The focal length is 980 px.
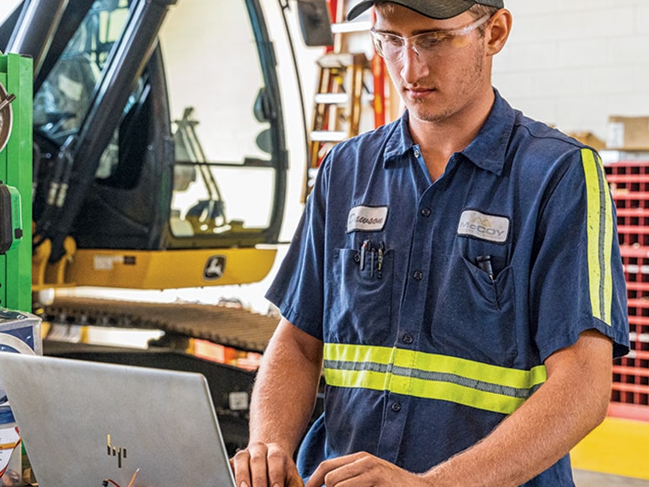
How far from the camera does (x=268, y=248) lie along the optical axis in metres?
5.69

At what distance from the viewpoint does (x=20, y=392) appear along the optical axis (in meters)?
1.49

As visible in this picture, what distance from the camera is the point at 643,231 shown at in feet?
21.3

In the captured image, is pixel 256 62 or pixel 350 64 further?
pixel 350 64

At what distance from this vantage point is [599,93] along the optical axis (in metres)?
6.98

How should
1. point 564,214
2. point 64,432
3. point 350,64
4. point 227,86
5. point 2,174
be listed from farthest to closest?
1. point 350,64
2. point 227,86
3. point 2,174
4. point 564,214
5. point 64,432

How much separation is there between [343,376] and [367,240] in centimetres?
27

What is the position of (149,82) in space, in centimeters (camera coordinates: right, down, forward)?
(-88, -81, 492)

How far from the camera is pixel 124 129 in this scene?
5.02 meters

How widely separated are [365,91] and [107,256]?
3575 millimetres

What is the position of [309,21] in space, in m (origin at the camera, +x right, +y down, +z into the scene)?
(-0.07, -1.07, 4.75)

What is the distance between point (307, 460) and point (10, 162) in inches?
35.6

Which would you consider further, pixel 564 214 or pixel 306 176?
pixel 306 176

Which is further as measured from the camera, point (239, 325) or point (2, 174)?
point (239, 325)

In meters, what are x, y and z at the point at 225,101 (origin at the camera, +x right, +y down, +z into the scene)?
(-0.53, -0.75, 5.22)

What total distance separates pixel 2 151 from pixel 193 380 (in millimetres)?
1111

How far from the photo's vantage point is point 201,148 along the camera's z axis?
17.1ft

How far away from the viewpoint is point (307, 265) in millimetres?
2037

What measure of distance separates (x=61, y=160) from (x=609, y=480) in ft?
10.4

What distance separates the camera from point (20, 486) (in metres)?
1.86

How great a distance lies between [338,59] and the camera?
778 cm

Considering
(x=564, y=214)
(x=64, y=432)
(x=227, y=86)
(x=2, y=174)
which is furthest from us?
(x=227, y=86)

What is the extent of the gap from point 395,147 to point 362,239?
7.7 inches
